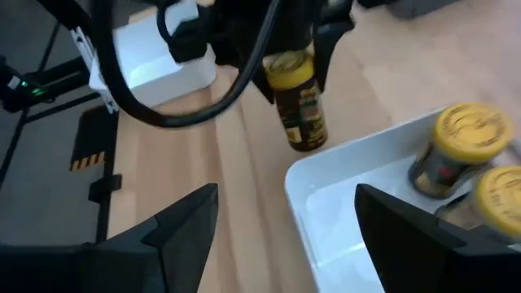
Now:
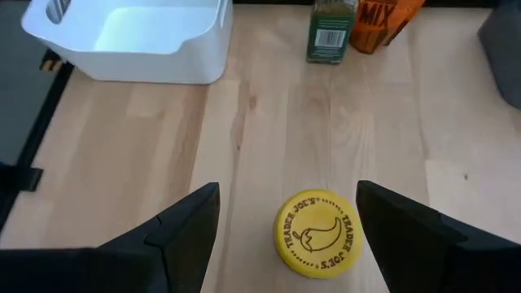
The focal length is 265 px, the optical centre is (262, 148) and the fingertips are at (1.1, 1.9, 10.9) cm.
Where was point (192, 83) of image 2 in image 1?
[197, 89]
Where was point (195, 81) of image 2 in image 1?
[199, 87]
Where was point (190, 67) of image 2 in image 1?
[193, 78]
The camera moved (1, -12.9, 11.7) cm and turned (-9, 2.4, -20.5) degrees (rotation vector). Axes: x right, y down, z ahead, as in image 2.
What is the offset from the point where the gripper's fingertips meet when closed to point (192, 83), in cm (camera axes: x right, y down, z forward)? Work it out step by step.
Match in image 1: (197, 89)
Lens distortion: small
Without the rotation = (197, 89) rotated by (9, -2.4, 20.5) degrees = (216, 21)
Parallax in y = 21 − 83 = -62 px
Pixels from centre = 21 − 148 = -127 px
Depth = (focal length × move down − pixels from centre × move ahead) ÷ parallax = (265 × (-12.9) − (-127) × 11.7) ÷ (-62) = (-3418.5 − (-1485.9)) ÷ (-62) = -1932.6 ÷ (-62) = 31.2 cm
Right of the camera = (x − centre x) × depth ÷ focal length = (192 − 262) × 31.2 ÷ 265 = -8.2 cm
Down from the camera = (y − centre y) × depth ÷ focal length = (83 − 148) × 31.2 ÷ 265 = -7.7 cm
Offset = (right, down, depth) − fingertips = (-8.2, -7.7, 31.2) − (1.1, 1.9, 10.9) = (-9.3, -9.6, 20.3) cm
If I closed now, would that point be between the fingertips? no
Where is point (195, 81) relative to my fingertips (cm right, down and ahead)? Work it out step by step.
Match in image 1: (199, 87)
Lens distortion: small
Without the rotation = (199, 87) rotated by (9, -2.4, 20.5) degrees = (218, 19)
Parallax in y = 19 − 81 = -62 px
Pixels from centre = 19 − 148 = -129 px
Depth = (focal length × move down − pixels from centre × move ahead) ÷ parallax = (265 × (-12.9) − (-129) × 11.7) ÷ (-62) = (-3418.5 − (-1509.3)) ÷ (-62) = -1909.2 ÷ (-62) = 30.8 cm
Right of the camera = (x − centre x) × depth ÷ focal length = (195 − 262) × 30.8 ÷ 265 = -7.8 cm
Down from the camera = (y − centre y) × depth ÷ focal length = (81 − 148) × 30.8 ÷ 265 = -7.8 cm
Offset = (right, down, depth) − fingertips = (-7.8, -7.8, 30.8) − (1.1, 1.9, 10.9) = (-8.9, -9.7, 19.9) cm
If I closed now, would that point be between the fingertips? no
